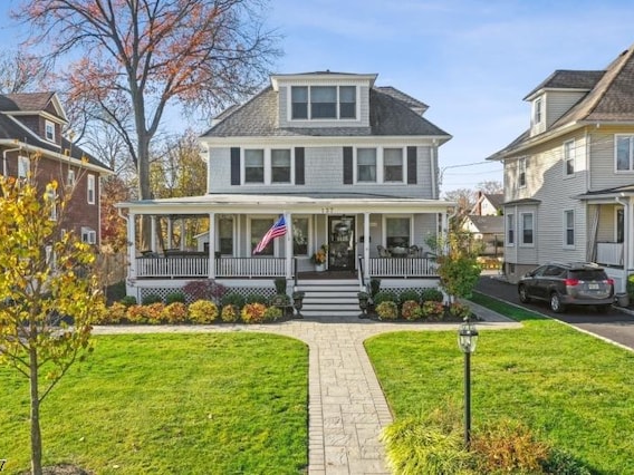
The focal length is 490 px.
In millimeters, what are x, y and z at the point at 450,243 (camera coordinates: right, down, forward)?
(4005, 185, 14757)

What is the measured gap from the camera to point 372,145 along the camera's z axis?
63.5 feet

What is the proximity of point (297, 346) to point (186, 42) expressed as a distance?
60.9 feet

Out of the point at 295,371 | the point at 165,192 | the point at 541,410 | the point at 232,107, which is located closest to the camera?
the point at 541,410

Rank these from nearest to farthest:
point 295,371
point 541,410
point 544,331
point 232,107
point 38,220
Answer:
point 38,220
point 541,410
point 295,371
point 544,331
point 232,107

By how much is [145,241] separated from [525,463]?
22735 mm

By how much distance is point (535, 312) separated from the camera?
620 inches

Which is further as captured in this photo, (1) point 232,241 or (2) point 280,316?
(1) point 232,241

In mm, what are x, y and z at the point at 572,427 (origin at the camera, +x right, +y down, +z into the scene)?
(3383, 2526, 6561)

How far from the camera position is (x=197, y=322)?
1440cm

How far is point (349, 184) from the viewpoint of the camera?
1947 cm

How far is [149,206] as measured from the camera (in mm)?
16441

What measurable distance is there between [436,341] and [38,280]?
9186mm

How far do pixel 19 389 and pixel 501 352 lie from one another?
9.31 meters

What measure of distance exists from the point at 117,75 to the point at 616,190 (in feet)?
74.8

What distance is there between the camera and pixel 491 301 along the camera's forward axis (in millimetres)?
18470

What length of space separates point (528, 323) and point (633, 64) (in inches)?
576

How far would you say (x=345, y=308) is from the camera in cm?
1583

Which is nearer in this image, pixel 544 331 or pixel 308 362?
pixel 308 362

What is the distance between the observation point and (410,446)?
5.53m

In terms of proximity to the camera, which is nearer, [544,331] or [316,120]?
[544,331]

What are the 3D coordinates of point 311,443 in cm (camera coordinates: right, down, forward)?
(-7, 260, 616)

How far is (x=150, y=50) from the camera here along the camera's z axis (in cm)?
2336
